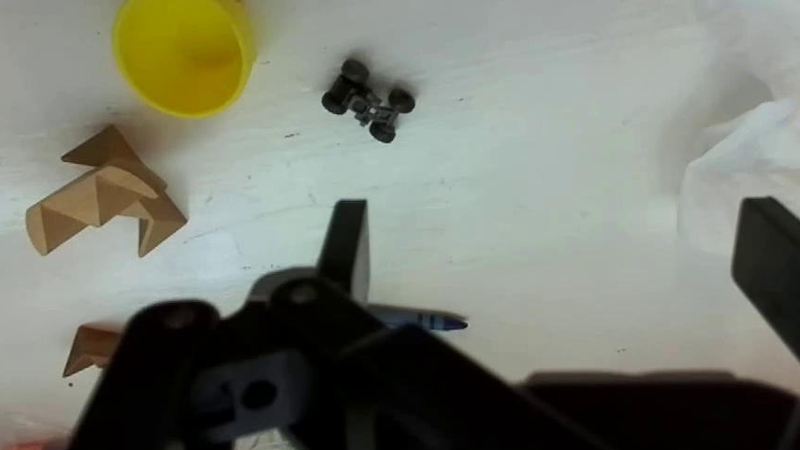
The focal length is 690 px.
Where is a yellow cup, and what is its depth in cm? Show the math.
Pixel: (183, 44)
Edges: (113, 50), (254, 50)
Size in the image = 254 − 113 = 141 px
Actual size ≈ 6.3 cm
Depth = focal length × actual size ÷ size in the image = 690 × 6.3 ÷ 141 = 30.8 cm
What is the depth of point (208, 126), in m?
0.349
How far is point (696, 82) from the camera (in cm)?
31.4
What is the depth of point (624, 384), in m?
0.096
